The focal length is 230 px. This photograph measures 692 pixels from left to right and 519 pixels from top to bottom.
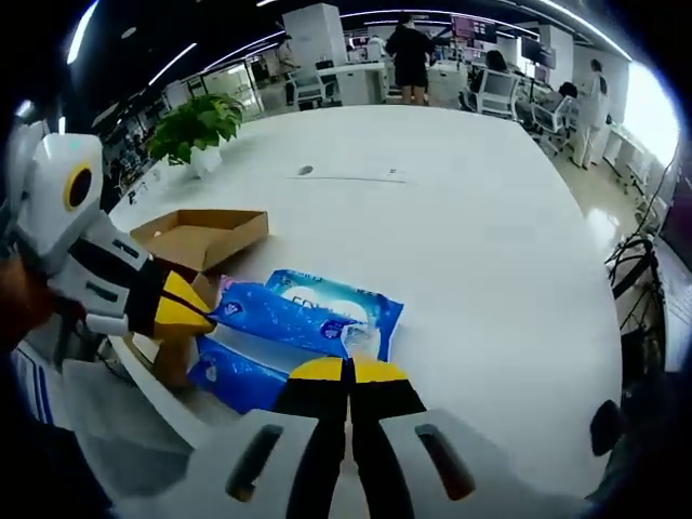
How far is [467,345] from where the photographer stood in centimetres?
22.6

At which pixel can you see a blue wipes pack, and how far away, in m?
(283, 316), 0.133 m

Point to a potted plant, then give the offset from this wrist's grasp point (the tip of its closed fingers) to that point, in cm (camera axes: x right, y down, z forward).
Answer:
(195,128), offset (-49.3, -46.0, 39.2)

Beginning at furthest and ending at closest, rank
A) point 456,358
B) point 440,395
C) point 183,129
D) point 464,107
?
point 464,107, point 183,129, point 456,358, point 440,395

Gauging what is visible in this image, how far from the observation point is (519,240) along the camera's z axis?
0.300 m

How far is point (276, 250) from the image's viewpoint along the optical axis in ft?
1.221

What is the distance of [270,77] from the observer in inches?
165.09

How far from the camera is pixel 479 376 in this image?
0.199 meters

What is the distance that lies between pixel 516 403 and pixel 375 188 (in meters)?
0.428

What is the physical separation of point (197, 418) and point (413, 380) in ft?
0.972

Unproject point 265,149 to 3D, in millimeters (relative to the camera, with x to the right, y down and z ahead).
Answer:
(-280, -363, 688)

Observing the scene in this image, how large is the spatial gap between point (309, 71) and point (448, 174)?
321.4 centimetres

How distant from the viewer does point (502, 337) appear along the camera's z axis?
0.219 m

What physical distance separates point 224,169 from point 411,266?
699mm

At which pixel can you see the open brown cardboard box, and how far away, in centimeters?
(200, 236), 38.2 centimeters

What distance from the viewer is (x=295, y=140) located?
0.686 m

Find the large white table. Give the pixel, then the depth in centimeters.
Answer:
[476,216], 34.6 centimeters

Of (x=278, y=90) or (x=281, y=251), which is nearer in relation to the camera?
(x=281, y=251)

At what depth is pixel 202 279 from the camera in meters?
0.251

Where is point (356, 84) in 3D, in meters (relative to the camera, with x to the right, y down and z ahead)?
(0.125, -2.259, 2.398)

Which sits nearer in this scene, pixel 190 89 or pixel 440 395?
pixel 440 395
